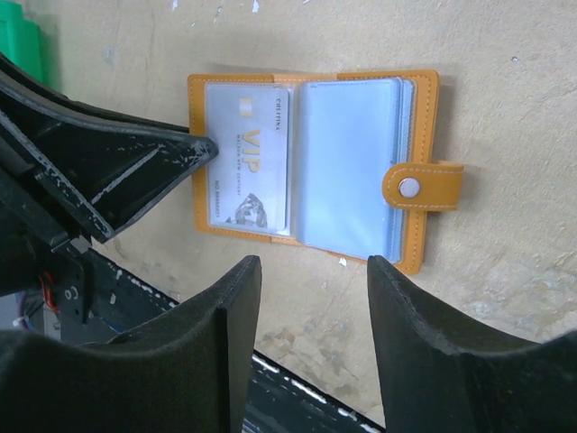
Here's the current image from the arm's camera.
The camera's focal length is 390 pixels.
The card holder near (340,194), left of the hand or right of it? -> right
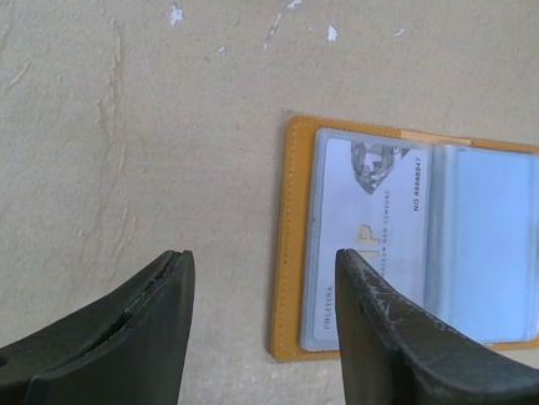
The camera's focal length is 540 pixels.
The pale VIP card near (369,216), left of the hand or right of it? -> right
